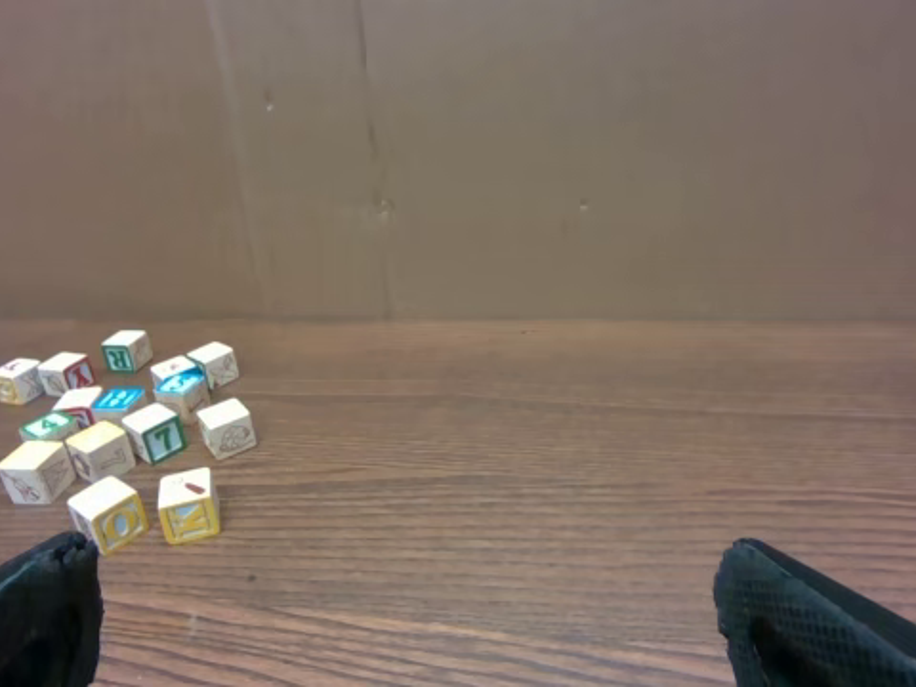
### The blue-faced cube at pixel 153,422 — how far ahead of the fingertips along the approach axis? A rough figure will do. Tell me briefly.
30 cm in the pointing direction.

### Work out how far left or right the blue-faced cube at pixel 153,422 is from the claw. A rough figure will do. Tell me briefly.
Around 19 cm left.

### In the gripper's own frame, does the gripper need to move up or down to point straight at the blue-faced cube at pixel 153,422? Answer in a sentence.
In the end effector's frame, the vertical direction toward the blue-faced cube at pixel 153,422 is down.

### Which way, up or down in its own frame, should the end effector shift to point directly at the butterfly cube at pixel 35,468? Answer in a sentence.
To aim directly at the butterfly cube at pixel 35,468, the end effector must shift, in its own frame, down.

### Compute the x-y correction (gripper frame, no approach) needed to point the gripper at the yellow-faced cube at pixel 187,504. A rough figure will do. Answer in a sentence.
To center the yellow-faced cube at pixel 187,504 on the tool axis, the gripper moves 14 cm left and 17 cm down.

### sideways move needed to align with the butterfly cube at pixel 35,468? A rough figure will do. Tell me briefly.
26 cm left, approximately.

